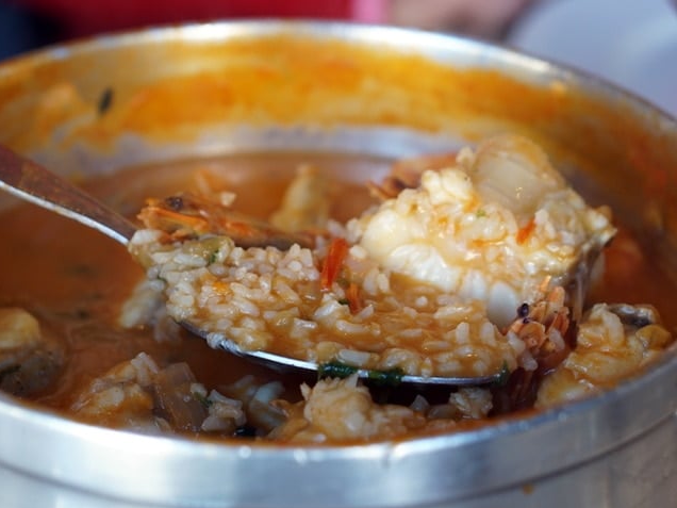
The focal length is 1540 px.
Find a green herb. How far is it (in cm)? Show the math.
Pixel: (366, 375)
Edges: (318, 367), (401, 378)
Span in pixels = √((401 − 318)² + (378 − 367)²) = 84 px
Actual span ≈ 1.9 cm
Distance from the camera = focal length × actual span / span in pixels = 1540 × 1.9 / 84 = 34.8 cm
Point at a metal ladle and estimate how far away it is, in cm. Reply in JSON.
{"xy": [52, 195], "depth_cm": 40.4}
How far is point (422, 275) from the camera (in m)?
0.387
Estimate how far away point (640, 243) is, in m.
0.451
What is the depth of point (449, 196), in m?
0.386
